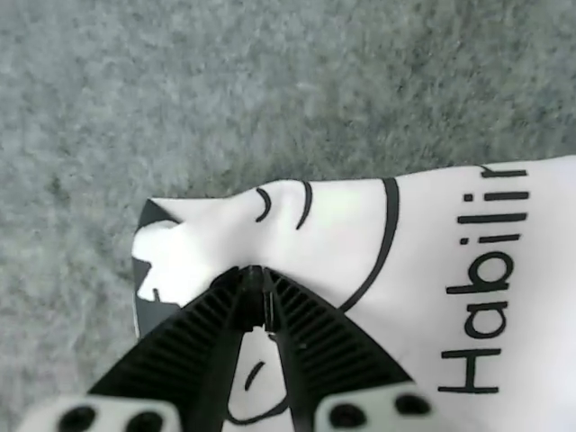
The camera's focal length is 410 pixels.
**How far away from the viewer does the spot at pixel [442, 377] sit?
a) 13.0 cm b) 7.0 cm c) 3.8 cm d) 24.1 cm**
a

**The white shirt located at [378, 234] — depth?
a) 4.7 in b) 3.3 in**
a

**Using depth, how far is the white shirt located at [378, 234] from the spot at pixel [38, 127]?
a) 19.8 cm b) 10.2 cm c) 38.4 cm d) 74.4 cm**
b

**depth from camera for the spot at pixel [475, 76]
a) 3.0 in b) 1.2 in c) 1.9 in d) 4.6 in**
d

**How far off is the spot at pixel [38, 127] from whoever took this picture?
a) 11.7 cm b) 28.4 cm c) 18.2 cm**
a

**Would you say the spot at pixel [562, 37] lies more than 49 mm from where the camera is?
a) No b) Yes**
b

